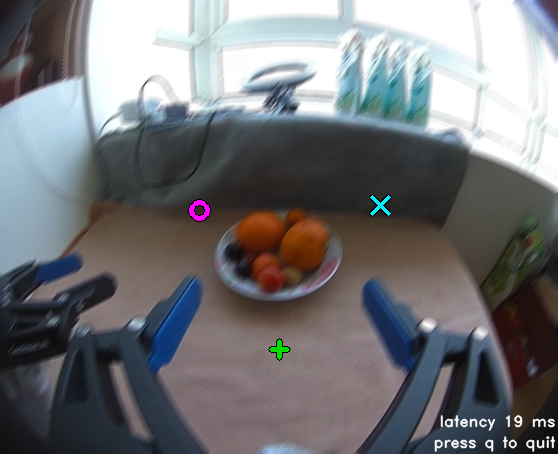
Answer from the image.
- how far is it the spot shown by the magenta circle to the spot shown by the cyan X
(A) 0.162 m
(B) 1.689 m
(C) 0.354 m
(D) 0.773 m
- C
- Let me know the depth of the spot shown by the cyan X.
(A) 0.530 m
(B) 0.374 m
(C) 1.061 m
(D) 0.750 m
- B
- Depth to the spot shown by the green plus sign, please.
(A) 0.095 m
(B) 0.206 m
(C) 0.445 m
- B
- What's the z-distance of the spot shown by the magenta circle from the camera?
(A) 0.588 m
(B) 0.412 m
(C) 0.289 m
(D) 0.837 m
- B
